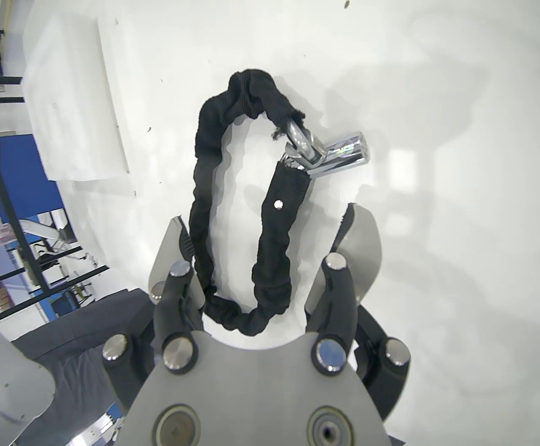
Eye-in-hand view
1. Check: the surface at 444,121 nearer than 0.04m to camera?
no
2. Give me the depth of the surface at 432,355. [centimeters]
about 13cm
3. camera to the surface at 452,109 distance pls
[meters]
about 0.09m
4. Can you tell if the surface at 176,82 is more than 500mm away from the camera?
no
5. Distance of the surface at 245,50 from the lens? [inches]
about 6in
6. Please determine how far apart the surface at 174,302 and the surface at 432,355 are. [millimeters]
about 179mm
